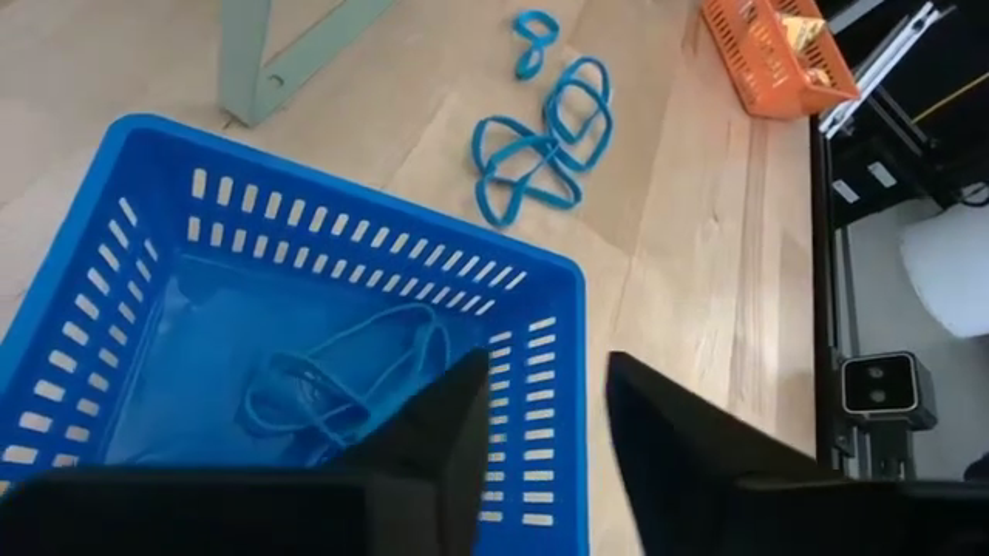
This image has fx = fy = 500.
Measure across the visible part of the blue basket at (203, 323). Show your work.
Real size ≈ 15.6 cm
Edge pixels: (24, 294), (584, 374)
Size in the image = √((584 - 24)² + (374 - 294)²) = 566 px
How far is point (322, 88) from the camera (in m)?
0.237
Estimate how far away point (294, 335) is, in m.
0.191
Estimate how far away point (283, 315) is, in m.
0.191
